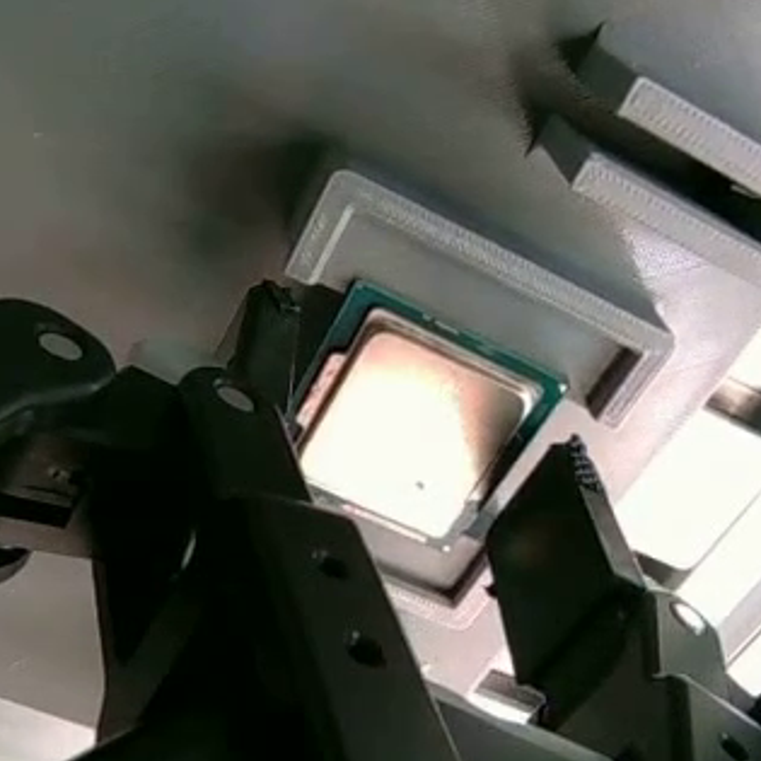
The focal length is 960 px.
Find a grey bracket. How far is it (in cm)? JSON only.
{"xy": [706, 167], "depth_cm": 12.5}
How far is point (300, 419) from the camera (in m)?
0.148
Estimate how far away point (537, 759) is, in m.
0.087
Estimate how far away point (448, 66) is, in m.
0.133
